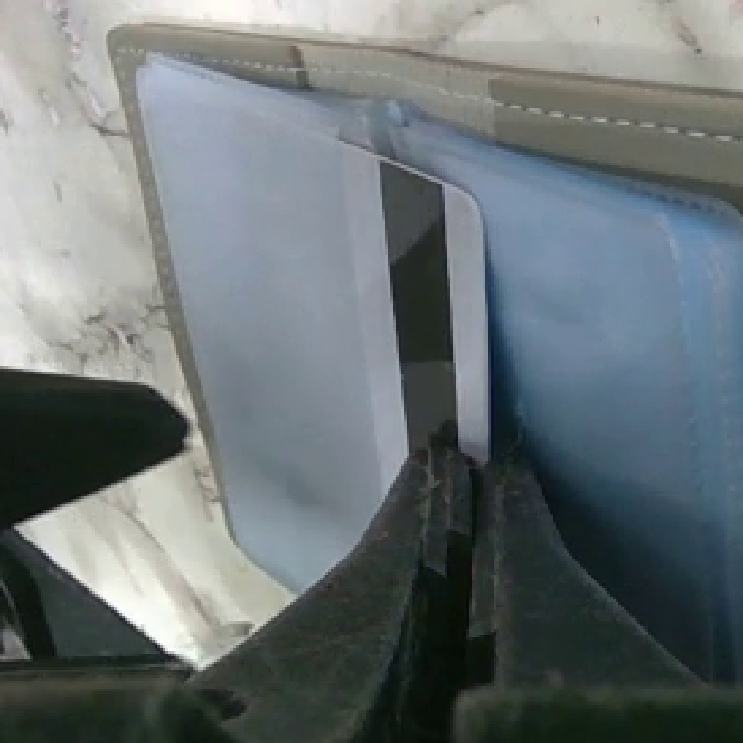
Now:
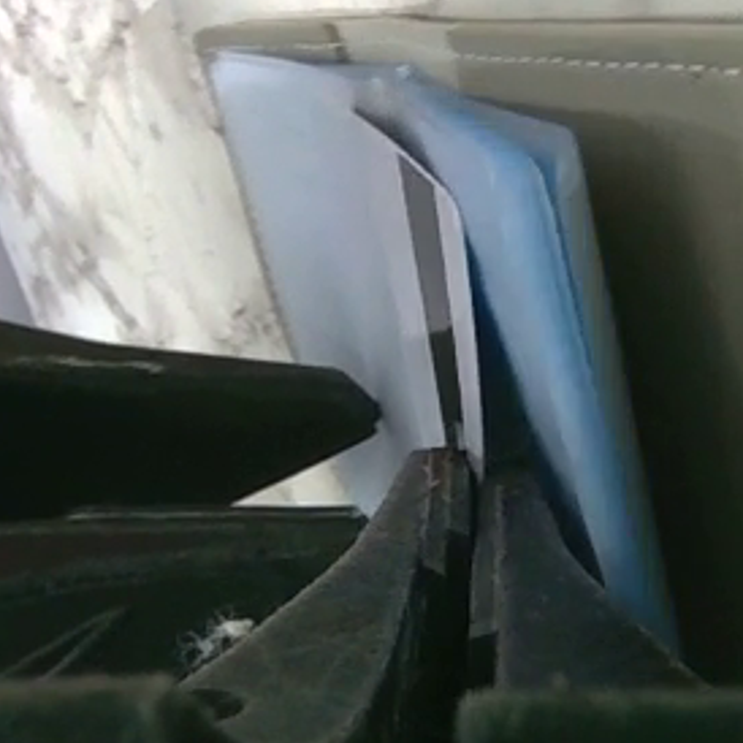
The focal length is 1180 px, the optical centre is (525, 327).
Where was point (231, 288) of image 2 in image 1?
[90, 293]
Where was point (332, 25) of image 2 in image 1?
[296, 48]
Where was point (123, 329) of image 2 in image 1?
out of view
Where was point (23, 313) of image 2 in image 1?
out of view
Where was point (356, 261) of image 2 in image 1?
[310, 291]
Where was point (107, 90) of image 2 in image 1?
out of view
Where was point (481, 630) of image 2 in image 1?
on the gripper
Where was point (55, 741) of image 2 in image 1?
on the gripper
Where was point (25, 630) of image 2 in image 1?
out of view
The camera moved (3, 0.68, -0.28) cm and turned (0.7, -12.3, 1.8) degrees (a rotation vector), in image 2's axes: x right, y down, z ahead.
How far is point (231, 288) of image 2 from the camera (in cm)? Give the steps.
Same point in image 1: (90, 293)
Lens distortion: small
Without the rotation = (90, 293) rotated by (-0.7, 12.3, -1.8) degrees = (360, 318)
Parallax in x = 360 - 231 = 129 px
Pixels from centre = 360 - 525 = -165 px
Depth = (focal length · move right - pixels from centre · move ahead) / parallax = (1180 · 3 - (-165) · (-0.28)) / 129 = (3540 - 46.2) / 129 = 3493.8 / 129 = 27.1 cm
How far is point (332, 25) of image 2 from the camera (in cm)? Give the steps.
Same point in image 1: (296, 48)
Lens distortion: small
Without the rotation = (296, 48) rotated by (-0.7, 12.3, -1.8) degrees = (544, 72)
Parallax in x = 544 - 332 = 212 px
Pixels from centre = 544 - 525 = 19 px
Depth = (focal length · move right - pixels from centre · move ahead) / parallax = (1180 · 3 - 19 · (-0.28)) / 212 = (3540 - (-5.32)) / 212 = 3545.32 / 212 = 16.7 cm
